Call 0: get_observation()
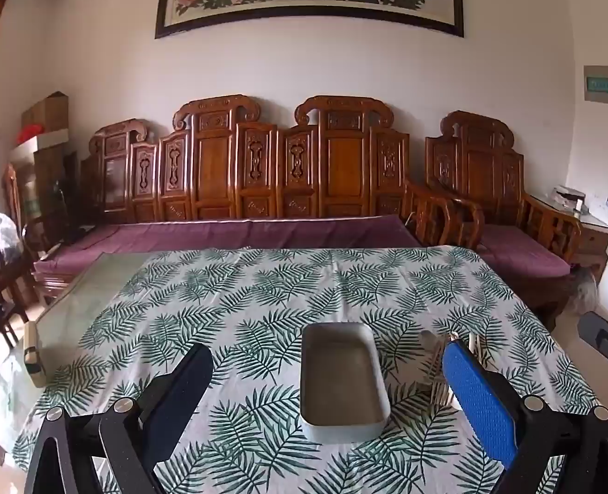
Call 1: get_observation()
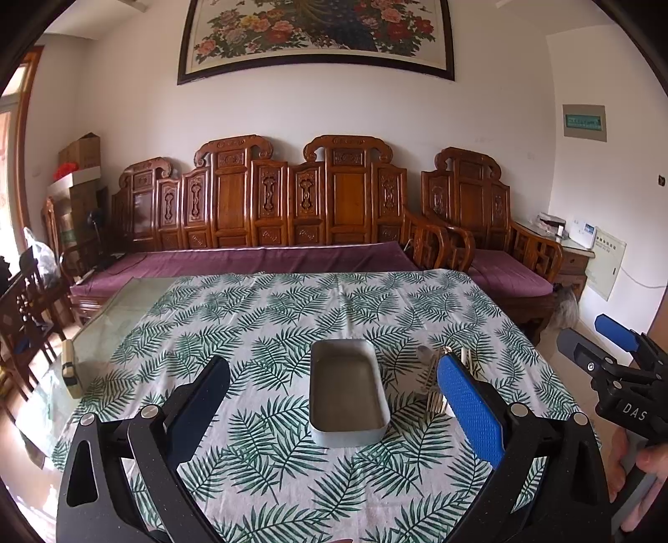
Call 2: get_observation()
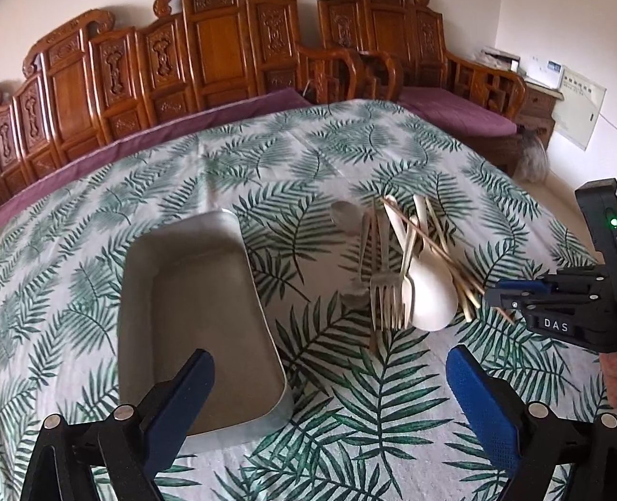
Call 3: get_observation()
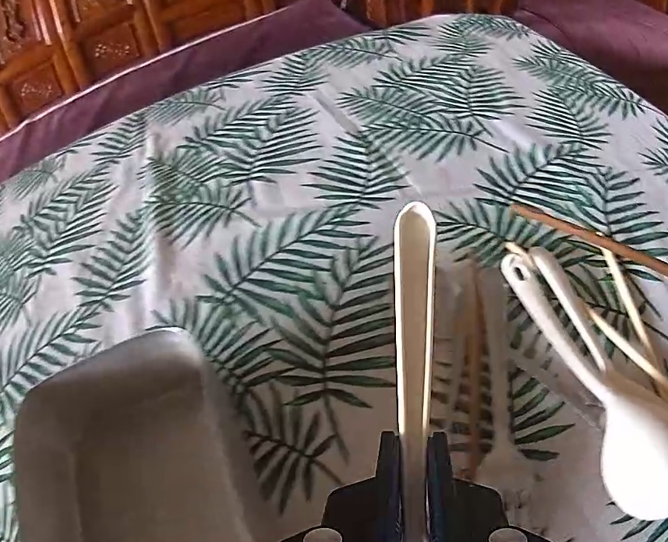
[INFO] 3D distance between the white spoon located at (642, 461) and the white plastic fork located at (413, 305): 14.3 centimetres.
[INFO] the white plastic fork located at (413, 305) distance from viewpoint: 13.4 centimetres.
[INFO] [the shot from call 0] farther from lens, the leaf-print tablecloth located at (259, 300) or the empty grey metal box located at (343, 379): The leaf-print tablecloth.
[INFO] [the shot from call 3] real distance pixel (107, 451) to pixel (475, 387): 21.1 centimetres.
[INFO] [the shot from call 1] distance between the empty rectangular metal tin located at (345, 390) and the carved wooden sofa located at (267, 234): 119.4 centimetres.
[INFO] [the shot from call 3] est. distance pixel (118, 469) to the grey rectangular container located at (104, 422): 3.0 centimetres.
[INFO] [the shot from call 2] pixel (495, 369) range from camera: 20.2 centimetres.
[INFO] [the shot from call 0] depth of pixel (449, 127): 134.2 centimetres.
